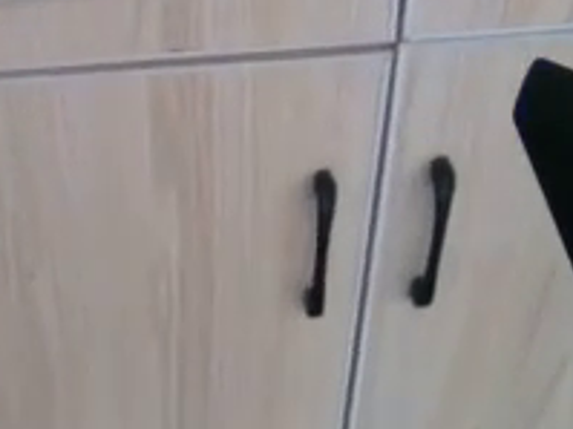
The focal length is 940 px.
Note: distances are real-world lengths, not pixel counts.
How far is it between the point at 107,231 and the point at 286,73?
167mm

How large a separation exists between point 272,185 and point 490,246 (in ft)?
0.56

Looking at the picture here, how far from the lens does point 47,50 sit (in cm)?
51.5

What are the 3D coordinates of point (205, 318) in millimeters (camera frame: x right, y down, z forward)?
(-62, 76, 708)

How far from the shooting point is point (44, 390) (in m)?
0.74

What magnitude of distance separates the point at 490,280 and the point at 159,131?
0.937 feet

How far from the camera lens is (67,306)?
0.67m

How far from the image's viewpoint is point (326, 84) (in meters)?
0.57

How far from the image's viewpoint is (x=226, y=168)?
0.60 meters

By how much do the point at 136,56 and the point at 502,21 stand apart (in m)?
0.21

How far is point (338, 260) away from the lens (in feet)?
2.26

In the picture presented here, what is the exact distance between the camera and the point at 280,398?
2.607ft

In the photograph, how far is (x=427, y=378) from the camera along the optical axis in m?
0.80

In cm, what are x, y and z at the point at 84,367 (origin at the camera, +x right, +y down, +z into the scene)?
(-15.7, 11.9, 72.8)

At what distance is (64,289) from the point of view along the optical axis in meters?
0.66

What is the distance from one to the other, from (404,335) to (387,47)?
0.27 meters

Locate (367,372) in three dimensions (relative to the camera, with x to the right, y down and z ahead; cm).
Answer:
(5.8, 12.3, 78.6)

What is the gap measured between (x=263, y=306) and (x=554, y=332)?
23.1cm
